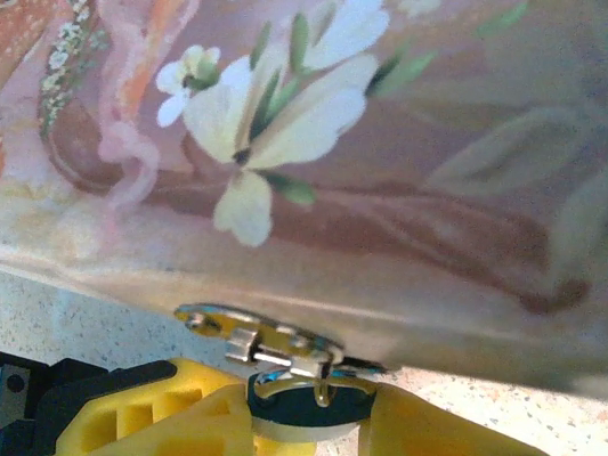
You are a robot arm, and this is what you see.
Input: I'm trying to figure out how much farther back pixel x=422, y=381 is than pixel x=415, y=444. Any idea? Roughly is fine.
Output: 107 mm.
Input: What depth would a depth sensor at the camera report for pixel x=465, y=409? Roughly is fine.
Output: About 167 mm from the camera.
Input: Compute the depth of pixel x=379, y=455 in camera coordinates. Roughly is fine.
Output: Roughly 63 mm.
